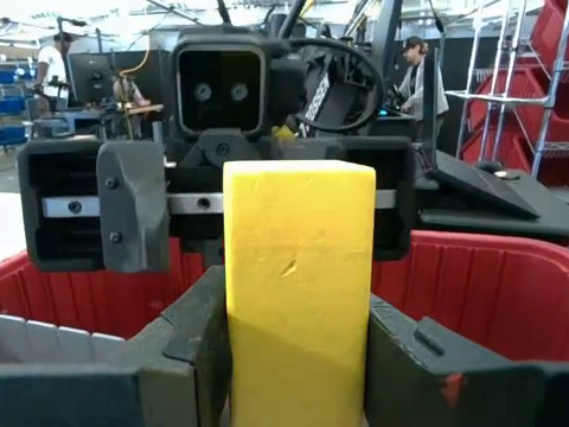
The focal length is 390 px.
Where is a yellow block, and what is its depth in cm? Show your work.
Location: (300, 203)
Edges: (227, 293), (369, 293)
Size in pixels = 369 − 227 = 142 px
Physical size ≈ 3.0 cm
Depth = focal length × physical size ÷ size in pixels = 390 × 3.0 ÷ 142 = 8.2 cm
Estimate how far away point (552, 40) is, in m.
1.61
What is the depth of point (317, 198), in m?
0.08
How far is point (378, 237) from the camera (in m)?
0.21
